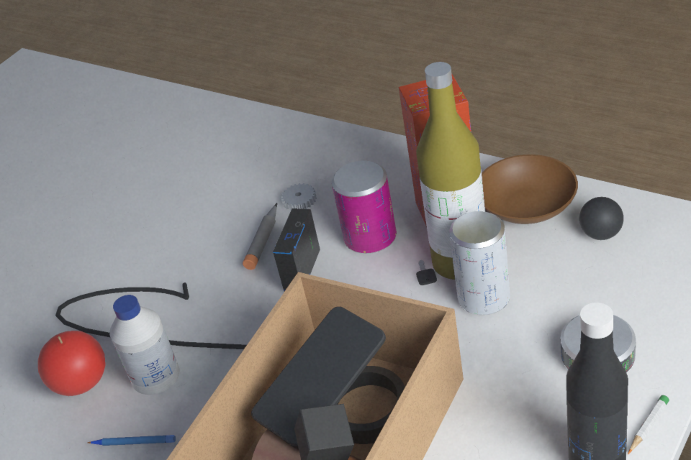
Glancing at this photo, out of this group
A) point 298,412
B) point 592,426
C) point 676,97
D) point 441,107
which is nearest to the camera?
point 592,426

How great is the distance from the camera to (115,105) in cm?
182.2

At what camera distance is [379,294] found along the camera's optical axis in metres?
1.20

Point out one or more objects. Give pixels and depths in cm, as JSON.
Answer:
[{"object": "can", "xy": [480, 262], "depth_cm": 125.0}, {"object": "pencil", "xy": [649, 421], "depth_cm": 114.5}]

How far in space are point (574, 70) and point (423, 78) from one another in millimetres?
449

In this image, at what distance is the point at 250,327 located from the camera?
1.36 metres

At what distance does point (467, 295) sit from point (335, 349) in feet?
0.73

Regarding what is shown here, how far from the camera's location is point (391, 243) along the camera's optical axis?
1.44 metres

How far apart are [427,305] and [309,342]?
137 mm

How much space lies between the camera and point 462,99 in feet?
4.34

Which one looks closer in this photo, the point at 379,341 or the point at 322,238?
the point at 379,341

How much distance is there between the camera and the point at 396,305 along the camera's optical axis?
1.20 meters

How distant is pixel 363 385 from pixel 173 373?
0.792 feet

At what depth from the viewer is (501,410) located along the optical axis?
1.20m

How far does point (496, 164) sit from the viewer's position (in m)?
1.48

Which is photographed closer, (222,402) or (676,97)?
(222,402)

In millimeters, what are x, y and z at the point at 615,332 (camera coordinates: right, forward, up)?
(312, 1214, -118)

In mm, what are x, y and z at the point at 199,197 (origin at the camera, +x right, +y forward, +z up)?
(-220, 1588, 49)
